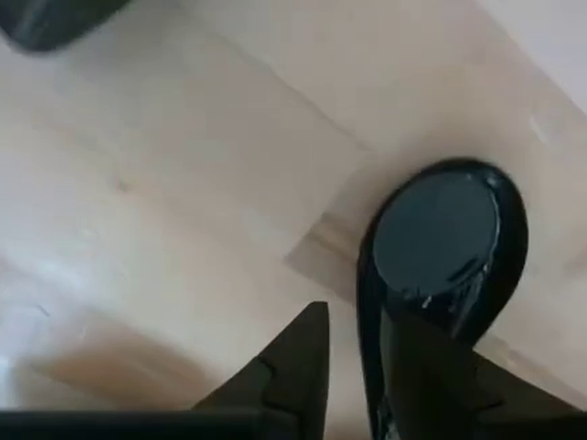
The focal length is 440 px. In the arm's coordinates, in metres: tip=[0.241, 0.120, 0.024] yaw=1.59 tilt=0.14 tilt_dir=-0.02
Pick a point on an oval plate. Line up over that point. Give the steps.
Oval plate: at (448, 243)
Where the gripper would land: (351, 262)
Offset right in the picture ≈ 0.027 m
Offset up in the picture ≈ 0.008 m
Picture right, in the arm's axes = (cos(yaw), sin(yaw)) = (cos(1.59), sin(1.59)) = (-0.019, 1.000)
Picture up, in the arm's axes = (-sin(yaw), cos(yaw)) = (-1.000, -0.019)
Move = offset right × picture right + offset up × picture up = 0.027 × (-0.019, 1.000) + 0.008 × (-1.000, -0.019) = (-0.009, 0.027) m
Target = tip + move = (0.241, 0.120) + (-0.009, 0.027) = (0.232, 0.147) m
Distance to move = √((-0.009)² + 0.027²) = 0.028 m
Lined up already (within 0.02 m)? 0.028 ≥ 0.02, so no
